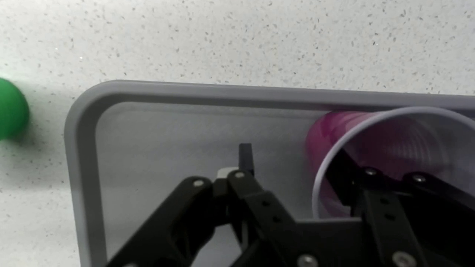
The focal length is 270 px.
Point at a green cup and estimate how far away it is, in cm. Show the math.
Location: (13, 105)
Endpoints: (14, 85), (14, 135)
Size in the image = 135 - 85 = 50 px
Real size ≈ 4.6 cm
Depth = focal length * real size / size in the image = 270 * 4.6 / 50 = 24.8 cm
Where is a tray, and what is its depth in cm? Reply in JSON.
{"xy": [156, 132], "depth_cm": 25.5}
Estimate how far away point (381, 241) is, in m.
0.076
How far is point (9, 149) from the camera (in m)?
0.266
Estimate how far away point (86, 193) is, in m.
0.260
